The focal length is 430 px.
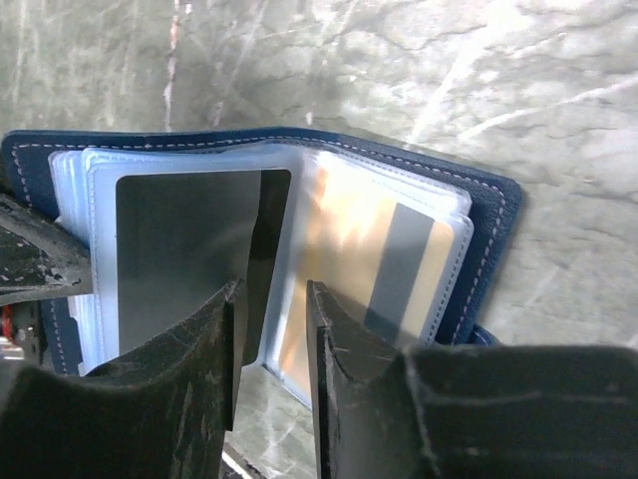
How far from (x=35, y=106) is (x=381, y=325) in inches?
11.54

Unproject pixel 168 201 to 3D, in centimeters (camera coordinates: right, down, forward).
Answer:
(-4.5, -1.1, 12.7)

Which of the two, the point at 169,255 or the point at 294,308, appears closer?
the point at 169,255

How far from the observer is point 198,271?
0.477 feet

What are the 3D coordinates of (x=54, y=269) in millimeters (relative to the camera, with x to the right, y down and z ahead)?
(-80, 9, 125)

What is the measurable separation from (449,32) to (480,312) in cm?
8.0

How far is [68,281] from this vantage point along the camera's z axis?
12.7 cm

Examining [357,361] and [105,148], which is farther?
[105,148]

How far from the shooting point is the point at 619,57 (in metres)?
0.100

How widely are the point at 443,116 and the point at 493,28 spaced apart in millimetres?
25

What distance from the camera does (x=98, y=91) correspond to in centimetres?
23.7

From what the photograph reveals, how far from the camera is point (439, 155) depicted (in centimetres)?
12.8

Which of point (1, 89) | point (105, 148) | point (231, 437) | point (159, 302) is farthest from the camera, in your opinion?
point (1, 89)

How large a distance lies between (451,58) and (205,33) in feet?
0.352

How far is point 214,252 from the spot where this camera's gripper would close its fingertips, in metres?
0.025

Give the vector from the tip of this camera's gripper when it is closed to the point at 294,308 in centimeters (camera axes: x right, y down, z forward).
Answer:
(0.5, 0.9, 1.9)

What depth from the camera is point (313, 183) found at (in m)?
0.152

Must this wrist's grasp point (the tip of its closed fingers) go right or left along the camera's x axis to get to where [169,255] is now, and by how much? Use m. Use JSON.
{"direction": "left", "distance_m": 0.033}

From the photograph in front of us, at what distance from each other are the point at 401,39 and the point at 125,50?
0.155 metres

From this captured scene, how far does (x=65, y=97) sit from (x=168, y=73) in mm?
112

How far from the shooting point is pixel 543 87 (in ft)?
0.360

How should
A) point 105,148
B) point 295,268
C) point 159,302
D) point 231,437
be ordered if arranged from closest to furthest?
point 105,148 < point 159,302 < point 295,268 < point 231,437

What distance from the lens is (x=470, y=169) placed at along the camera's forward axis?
0.123 m

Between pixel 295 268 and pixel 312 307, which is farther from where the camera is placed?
pixel 295 268

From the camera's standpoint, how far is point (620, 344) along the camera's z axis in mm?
109

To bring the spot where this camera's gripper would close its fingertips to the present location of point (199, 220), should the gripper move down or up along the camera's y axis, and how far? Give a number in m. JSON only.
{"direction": "up", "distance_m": 0.024}

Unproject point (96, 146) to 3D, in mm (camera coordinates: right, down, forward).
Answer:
(-63, -26, 118)
